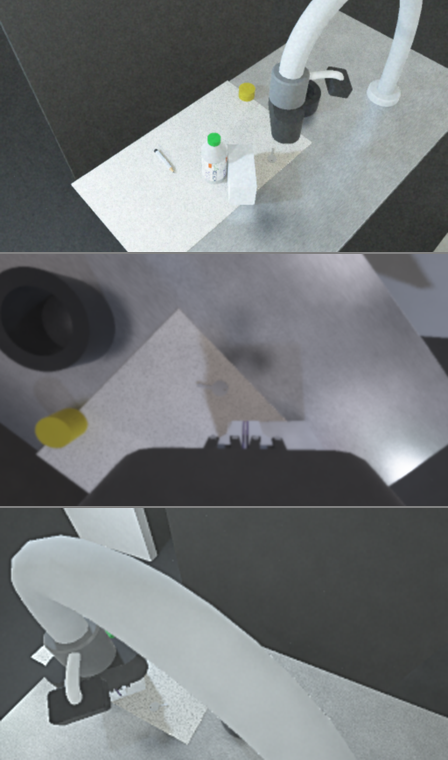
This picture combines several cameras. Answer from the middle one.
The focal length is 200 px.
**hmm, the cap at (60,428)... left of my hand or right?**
Left, judging by the image.

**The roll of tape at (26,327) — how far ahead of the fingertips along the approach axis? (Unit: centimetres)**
Roughly 10.2 centimetres ahead of the tips.

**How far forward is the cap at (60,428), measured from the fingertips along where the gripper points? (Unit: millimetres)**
91 millimetres or so.

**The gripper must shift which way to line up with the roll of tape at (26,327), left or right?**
Left.

